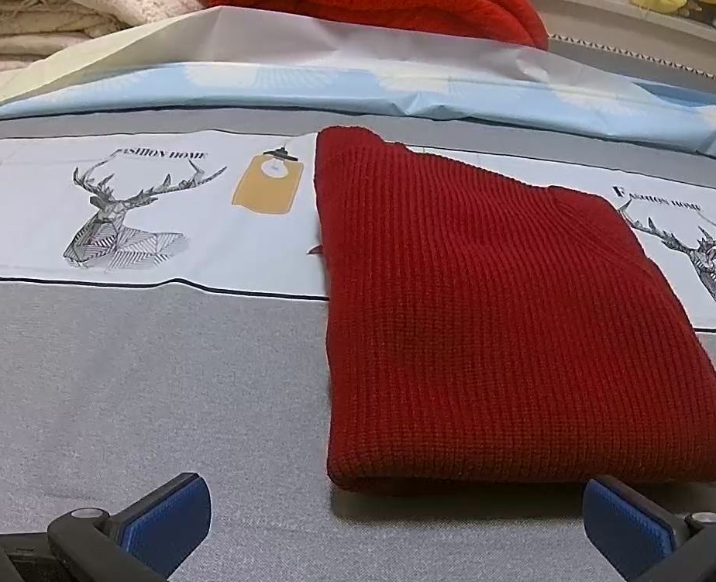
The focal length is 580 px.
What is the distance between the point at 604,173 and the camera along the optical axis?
698 millimetres

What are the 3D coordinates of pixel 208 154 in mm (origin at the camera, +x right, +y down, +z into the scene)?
(-178, -163, 660)

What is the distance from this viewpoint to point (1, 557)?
7.0cm

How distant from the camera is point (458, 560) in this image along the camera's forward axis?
0.277 meters

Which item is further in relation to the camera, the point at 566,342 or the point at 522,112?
the point at 522,112

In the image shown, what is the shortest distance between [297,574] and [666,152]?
80.9 centimetres

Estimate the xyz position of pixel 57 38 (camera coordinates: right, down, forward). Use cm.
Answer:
(-55.5, -47.3, 88.9)

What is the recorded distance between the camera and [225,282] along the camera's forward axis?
46.6 centimetres

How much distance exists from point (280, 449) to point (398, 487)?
0.246 feet

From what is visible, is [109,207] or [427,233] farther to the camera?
[109,207]

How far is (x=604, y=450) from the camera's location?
27.8cm

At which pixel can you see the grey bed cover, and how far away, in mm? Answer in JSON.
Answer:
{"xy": [29, 380], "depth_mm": 367}

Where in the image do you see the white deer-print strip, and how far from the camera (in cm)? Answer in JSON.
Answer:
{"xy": [108, 203], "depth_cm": 56.6}

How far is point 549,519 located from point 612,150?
63.3cm

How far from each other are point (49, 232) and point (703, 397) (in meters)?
0.574

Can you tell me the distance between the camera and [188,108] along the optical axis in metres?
0.785

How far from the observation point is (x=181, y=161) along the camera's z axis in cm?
64.5

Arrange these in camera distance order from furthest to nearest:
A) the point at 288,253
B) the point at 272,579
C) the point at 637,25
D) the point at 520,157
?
1. the point at 637,25
2. the point at 520,157
3. the point at 288,253
4. the point at 272,579

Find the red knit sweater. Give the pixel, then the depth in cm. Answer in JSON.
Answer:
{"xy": [494, 318], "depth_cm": 32.7}

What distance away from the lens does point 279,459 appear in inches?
12.96
